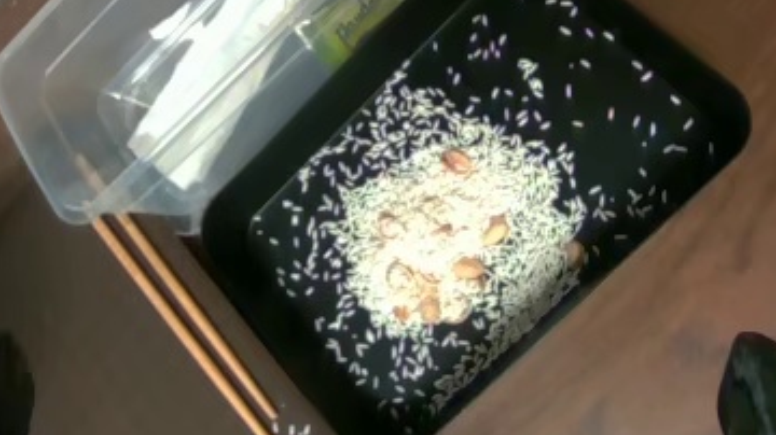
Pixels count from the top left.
Depth reading at the chopstick located at 126,259? No need to be exact.
Answer:
about 48 cm
How far are the fingers' ends from the black tray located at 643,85? No need to be exact.
Answer:
about 34 cm
Does the chopstick located at 126,259 lie on the left-hand or right-hand side of the gripper?
Answer:
left
